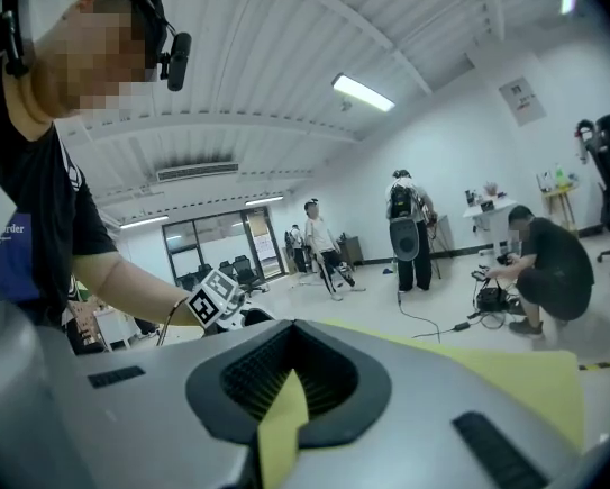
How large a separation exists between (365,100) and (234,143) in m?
2.276

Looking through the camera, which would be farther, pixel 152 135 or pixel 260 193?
pixel 260 193

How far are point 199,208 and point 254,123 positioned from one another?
347.2 centimetres

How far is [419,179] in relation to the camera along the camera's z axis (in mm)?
2763

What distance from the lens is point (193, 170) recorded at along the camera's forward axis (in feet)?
8.178

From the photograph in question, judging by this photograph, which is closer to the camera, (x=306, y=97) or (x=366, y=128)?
(x=306, y=97)

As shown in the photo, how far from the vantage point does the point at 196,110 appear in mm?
1582

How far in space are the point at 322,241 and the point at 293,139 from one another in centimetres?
217.7

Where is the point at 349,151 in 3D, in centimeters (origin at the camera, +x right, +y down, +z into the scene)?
(114.3, -229.5, 381.3)

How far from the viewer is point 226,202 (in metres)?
4.827

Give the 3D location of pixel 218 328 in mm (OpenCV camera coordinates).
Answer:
(-146, 147, 255)

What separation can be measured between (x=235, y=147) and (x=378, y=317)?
358.2cm

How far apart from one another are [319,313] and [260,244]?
126.73 inches

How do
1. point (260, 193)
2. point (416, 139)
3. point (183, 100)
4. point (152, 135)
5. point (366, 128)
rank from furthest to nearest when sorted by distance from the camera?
point (260, 193), point (366, 128), point (416, 139), point (152, 135), point (183, 100)

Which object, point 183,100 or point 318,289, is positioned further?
point 318,289

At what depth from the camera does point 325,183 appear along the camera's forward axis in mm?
4839

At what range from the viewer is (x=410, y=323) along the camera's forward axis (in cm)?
155.7

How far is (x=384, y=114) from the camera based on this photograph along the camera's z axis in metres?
2.813

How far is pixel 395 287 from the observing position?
8.217ft

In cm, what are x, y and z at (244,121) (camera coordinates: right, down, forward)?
(-85.2, -176.4, 200.0)

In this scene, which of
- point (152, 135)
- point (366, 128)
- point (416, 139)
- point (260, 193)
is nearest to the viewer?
point (152, 135)

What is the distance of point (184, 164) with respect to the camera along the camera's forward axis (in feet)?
8.529

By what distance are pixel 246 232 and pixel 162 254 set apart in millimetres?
2705
